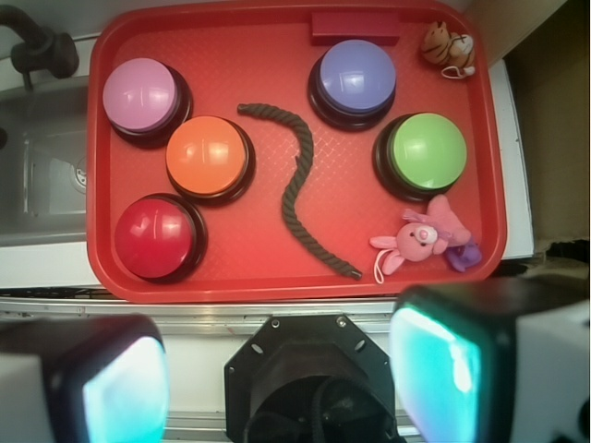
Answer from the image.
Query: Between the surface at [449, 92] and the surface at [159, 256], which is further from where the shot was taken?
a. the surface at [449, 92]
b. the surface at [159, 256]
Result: a. the surface at [449, 92]
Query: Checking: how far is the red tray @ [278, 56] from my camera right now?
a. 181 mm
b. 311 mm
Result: b. 311 mm
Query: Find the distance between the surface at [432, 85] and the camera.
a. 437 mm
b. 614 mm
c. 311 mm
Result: c. 311 mm
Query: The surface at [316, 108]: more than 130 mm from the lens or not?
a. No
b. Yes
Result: b. Yes
